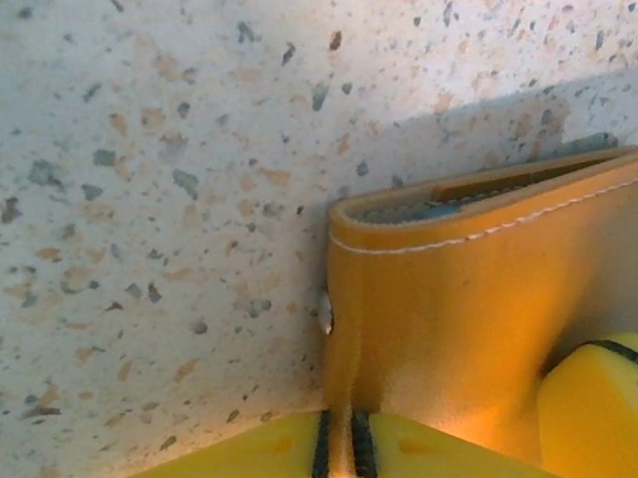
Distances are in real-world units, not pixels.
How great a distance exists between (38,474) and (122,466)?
1.1 cm

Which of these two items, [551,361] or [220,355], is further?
[551,361]

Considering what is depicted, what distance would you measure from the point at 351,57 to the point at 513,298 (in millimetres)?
44

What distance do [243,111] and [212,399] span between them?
4.2 cm

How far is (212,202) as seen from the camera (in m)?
0.072

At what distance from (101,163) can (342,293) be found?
34 mm

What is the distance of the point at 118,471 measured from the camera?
8.2 cm

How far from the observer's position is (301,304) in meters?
0.087

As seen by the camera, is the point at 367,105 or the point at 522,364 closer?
the point at 367,105

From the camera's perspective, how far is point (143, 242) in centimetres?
6.9

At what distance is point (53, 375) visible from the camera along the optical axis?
7.0cm

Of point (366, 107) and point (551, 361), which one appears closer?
point (366, 107)

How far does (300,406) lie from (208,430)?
0.053 ft

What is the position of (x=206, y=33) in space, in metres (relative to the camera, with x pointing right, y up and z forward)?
(-0.012, 0.022, 0.062)

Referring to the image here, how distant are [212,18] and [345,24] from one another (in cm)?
1.7

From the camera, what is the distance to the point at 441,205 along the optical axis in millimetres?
90

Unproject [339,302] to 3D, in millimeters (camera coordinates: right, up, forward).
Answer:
(3, -9, 80)

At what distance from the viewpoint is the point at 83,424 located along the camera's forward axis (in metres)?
0.076

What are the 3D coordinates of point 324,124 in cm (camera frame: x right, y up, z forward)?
(0.1, 1.5, 7.5)

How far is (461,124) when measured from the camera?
89mm

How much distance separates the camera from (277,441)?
0.079 metres
